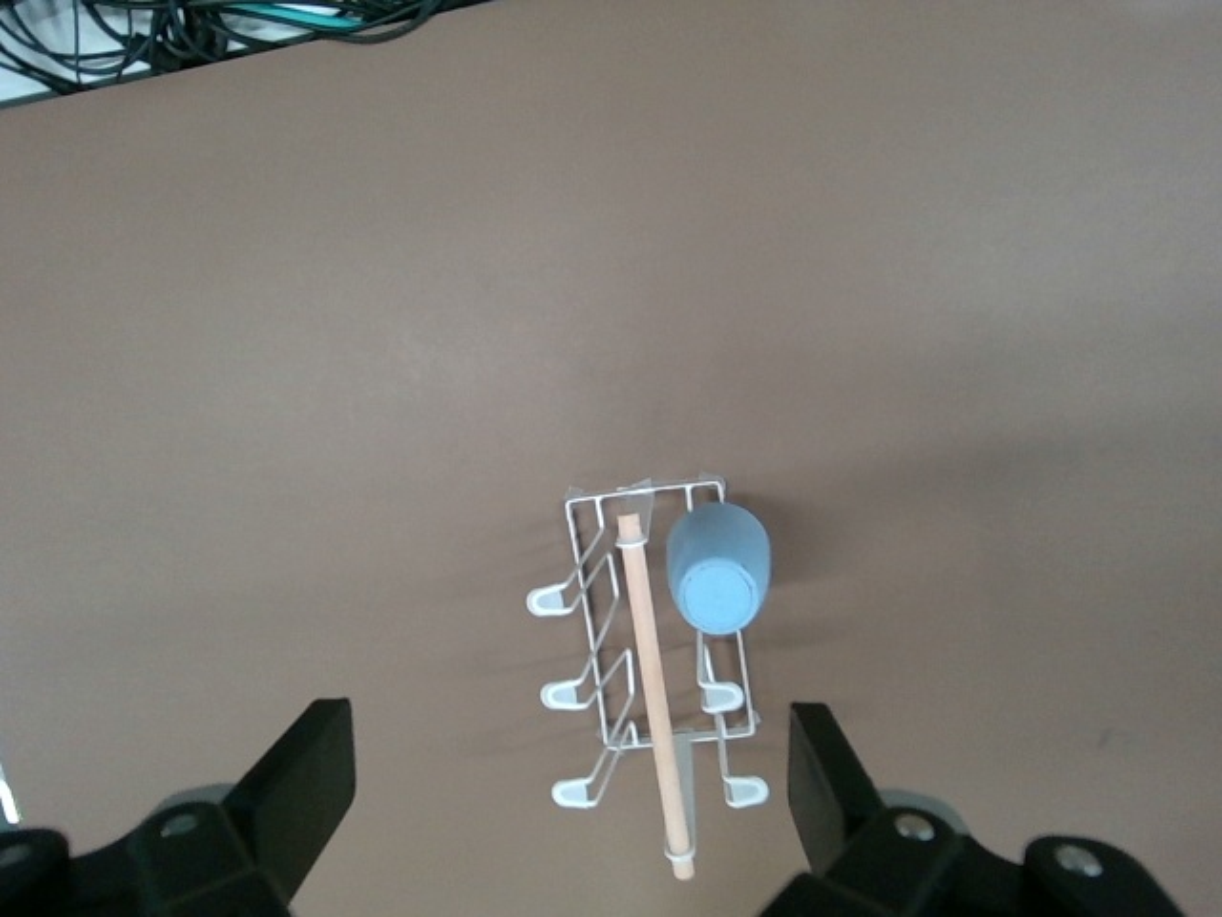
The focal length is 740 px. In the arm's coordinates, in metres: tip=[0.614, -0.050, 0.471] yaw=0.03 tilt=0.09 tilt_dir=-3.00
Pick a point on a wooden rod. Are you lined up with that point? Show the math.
Wooden rod: at (650, 688)
Where the gripper would land: (657, 484)
Gap right in the image ≈ 0.001 m
Gap up in the image ≈ -0.111 m
Image right, in the arm's axes = (cos(yaw), sin(yaw)) = (cos(0.03), sin(0.03)) = (1.000, 0.030)
Image up, in the arm's axes = (-sin(yaw), cos(yaw)) = (-0.030, 1.000)
Move = gap right × image right + gap up × image up = 0.001 × (1.000, 0.030) + (-0.111) × (-0.030, 1.000) = (0.004, -0.111) m
New position = tip + move = (0.614, -0.050) + (0.004, -0.111) = (0.618, -0.161) m
Distance to move = √(0.004² + (-0.111)²) = 0.111 m
Lined up (within 0.02 m)? 0.111 ≥ 0.02, so no
